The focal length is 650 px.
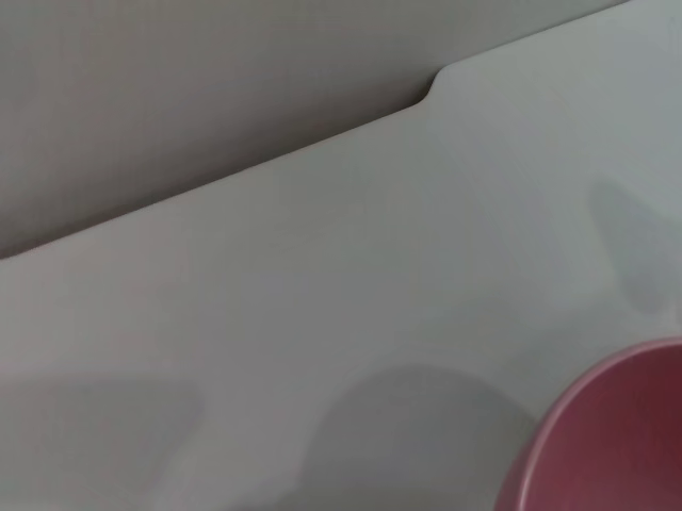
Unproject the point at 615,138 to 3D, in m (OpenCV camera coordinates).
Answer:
(0.220, -0.093, 0.511)

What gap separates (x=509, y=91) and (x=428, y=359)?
265mm

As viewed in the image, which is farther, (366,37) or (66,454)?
(366,37)

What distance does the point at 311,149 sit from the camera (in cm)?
44.1

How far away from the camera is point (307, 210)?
0.41 m

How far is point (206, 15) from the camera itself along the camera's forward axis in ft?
1.09

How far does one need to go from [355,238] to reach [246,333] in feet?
0.31

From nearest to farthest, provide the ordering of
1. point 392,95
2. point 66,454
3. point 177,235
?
point 66,454 < point 177,235 < point 392,95

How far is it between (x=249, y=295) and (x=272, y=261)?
28 millimetres

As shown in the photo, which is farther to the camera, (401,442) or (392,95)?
(392,95)

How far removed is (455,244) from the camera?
413 millimetres

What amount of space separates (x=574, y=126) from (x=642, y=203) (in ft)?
0.27

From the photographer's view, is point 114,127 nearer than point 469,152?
Yes

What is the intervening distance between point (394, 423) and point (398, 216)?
0.14 m

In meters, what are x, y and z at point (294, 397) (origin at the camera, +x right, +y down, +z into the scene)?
(-0.020, 0.071, 0.330)

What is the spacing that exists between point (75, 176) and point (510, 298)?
0.26 m

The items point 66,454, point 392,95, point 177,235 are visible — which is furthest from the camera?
point 392,95

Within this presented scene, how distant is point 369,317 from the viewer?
367mm

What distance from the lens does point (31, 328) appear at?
32.6 cm

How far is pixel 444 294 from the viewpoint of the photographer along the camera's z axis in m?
0.39

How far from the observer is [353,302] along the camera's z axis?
0.37 meters

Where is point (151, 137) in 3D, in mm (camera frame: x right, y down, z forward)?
(-105, -70, 378)

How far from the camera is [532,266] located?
415mm
